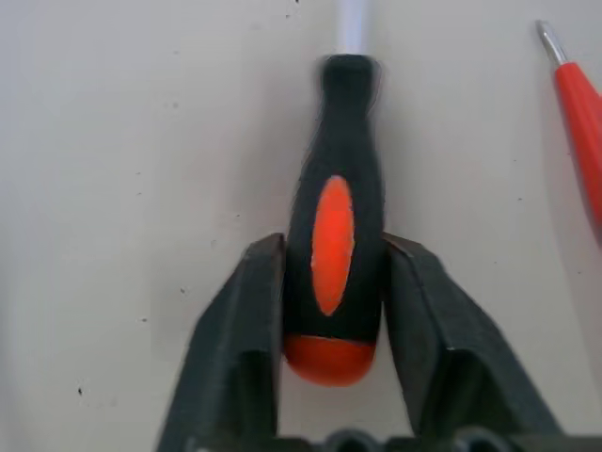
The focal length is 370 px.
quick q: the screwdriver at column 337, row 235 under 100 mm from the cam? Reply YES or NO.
YES.

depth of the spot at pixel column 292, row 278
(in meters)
Around 0.08 m.

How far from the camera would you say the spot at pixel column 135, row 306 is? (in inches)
Around 4 in.

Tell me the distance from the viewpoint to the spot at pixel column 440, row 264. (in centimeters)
Around 7 cm.

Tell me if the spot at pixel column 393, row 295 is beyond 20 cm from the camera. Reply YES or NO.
NO.

